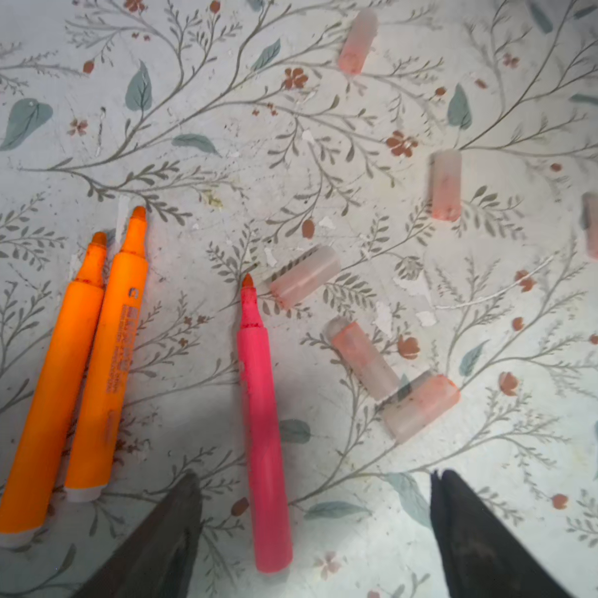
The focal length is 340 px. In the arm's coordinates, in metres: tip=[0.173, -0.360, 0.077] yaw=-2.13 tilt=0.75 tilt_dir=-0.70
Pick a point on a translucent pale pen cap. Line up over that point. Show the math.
Translucent pale pen cap: pixel (319, 268)
Where the gripper would land: (296, 456)
Error right in the image ≈ 0.010 m
Error up in the image ≈ 0.083 m
Image right, in the arm's axes = (cos(yaw), sin(yaw)) = (cos(-2.13), sin(-2.13)) = (-0.531, -0.848)
Image up, in the arm's axes = (-sin(yaw), cos(yaw)) = (0.848, -0.531)
Move = error right * image right + error up * image up = 0.010 * (-0.531, -0.848) + 0.083 * (0.848, -0.531) = (0.065, -0.053) m
Target = tip + move = (0.173, -0.360) + (0.065, -0.053) = (0.238, -0.413) m
Distance to move = sqrt(0.065^2 + (-0.053)^2) = 0.084 m
Lined up before the move (within 0.02 m)? 0.084 >= 0.02, so no
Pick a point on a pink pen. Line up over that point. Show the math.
Pink pen: pixel (262, 437)
Where the gripper would land: (296, 456)
Error right in the image ≈ -0.016 m
Error up in the image ≈ 0.010 m
Image right, in the arm's axes = (cos(yaw), sin(yaw)) = (cos(-2.13), sin(-2.13)) = (-0.531, -0.848)
Image up, in the arm's axes = (-sin(yaw), cos(yaw)) = (0.848, -0.531)
Move = error right * image right + error up * image up = -0.016 * (-0.531, -0.848) + 0.010 * (0.848, -0.531) = (0.017, 0.008) m
Target = tip + move = (0.173, -0.360) + (0.017, 0.008) = (0.190, -0.352) m
Distance to move = sqrt(0.017^2 + 0.008^2) = 0.019 m
Lined up before the move (within 0.02 m)? 0.019 < 0.02, so yes
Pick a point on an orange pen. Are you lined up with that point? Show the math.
Orange pen: pixel (99, 416)
Where the gripper would land: (296, 456)
Error right in the image ≈ -0.084 m
Error up in the image ≈ 0.018 m
Image right, in the arm's axes = (cos(yaw), sin(yaw)) = (cos(-2.13), sin(-2.13)) = (-0.531, -0.848)
Image up, in the arm's axes = (-sin(yaw), cos(yaw)) = (0.848, -0.531)
Move = error right * image right + error up * image up = -0.084 * (-0.531, -0.848) + 0.018 * (0.848, -0.531) = (0.060, 0.062) m
Target = tip + move = (0.173, -0.360) + (0.060, 0.062) = (0.233, -0.298) m
Distance to move = sqrt(0.060^2 + 0.062^2) = 0.086 m
Lined up (within 0.02 m)? 0.086 >= 0.02, so no
